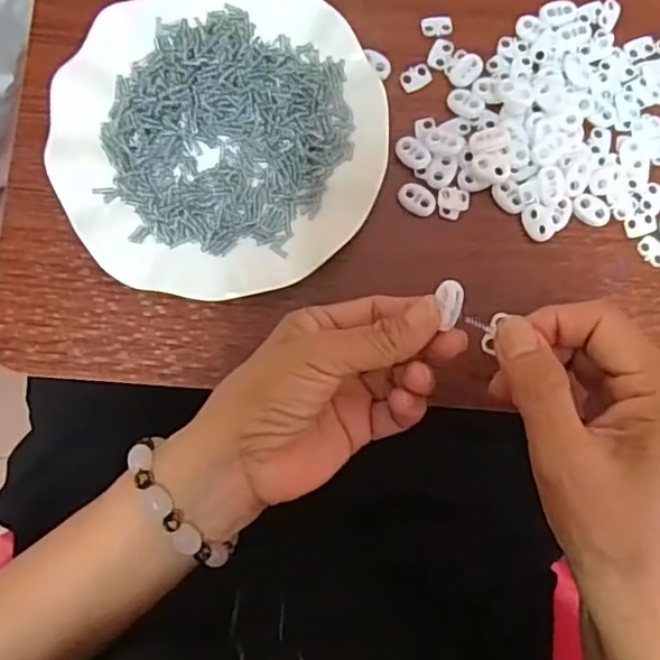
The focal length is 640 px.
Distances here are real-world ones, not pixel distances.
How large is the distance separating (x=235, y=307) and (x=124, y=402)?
0.132 metres

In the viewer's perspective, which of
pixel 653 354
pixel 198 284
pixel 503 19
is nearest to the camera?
pixel 653 354

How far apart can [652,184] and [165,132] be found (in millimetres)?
287

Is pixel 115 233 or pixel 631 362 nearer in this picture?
pixel 631 362

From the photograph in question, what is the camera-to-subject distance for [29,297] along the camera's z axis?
0.371 metres

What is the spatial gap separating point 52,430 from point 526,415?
14.31 inches

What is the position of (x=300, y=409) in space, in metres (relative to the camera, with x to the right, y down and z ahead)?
(-0.012, 0.033, 0.268)

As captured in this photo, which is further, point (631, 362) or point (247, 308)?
point (247, 308)

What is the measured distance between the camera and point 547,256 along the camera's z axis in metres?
0.370

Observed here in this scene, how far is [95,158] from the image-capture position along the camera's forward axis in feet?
1.178

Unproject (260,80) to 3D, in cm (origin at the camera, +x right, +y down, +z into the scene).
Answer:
(-4.0, -14.5, 36.7)

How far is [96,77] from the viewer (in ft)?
1.194

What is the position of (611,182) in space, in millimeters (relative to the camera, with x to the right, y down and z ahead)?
(164, -86, 371)

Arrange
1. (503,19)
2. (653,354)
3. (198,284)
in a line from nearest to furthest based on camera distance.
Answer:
(653,354) → (198,284) → (503,19)

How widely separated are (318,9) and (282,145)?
8.0 centimetres

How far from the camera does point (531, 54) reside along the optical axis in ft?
1.250

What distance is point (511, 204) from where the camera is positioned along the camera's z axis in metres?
0.370

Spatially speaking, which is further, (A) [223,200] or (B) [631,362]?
(A) [223,200]

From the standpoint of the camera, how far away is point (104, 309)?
14.66 inches

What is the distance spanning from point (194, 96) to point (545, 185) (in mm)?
208

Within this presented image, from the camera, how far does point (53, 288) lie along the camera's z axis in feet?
1.227

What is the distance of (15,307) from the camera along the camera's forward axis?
14.50 inches

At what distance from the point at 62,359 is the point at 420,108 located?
257 mm
